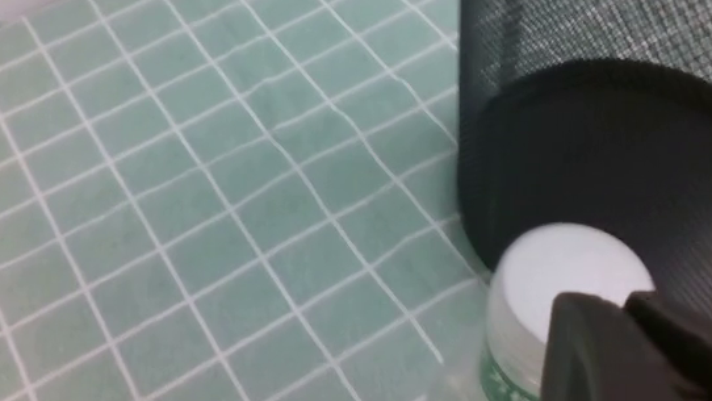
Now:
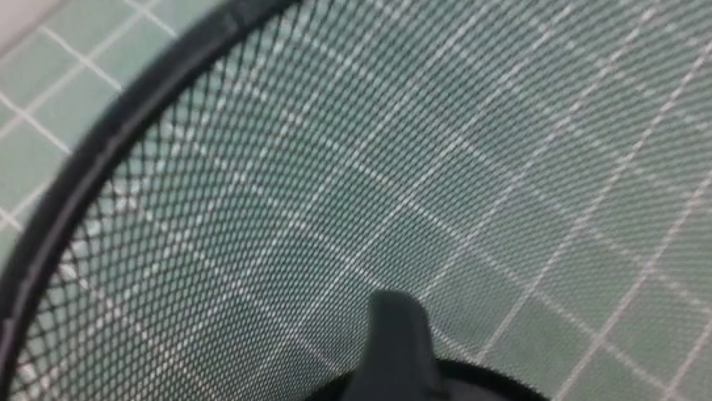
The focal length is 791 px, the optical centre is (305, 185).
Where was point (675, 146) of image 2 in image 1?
out of view
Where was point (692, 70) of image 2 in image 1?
out of view
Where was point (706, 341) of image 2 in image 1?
out of view
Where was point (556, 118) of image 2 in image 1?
out of view
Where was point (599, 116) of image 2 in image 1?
out of view
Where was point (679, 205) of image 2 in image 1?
out of view
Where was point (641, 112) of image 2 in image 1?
out of view
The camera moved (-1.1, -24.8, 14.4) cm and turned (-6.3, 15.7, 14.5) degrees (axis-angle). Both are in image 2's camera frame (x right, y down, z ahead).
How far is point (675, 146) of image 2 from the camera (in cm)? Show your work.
Match in image 1: out of view, so can't triangulate
Depth ~ 44.6 cm
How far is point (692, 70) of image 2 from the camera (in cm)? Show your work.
Match in image 1: out of view, so can't triangulate
Depth ~ 46.8 cm
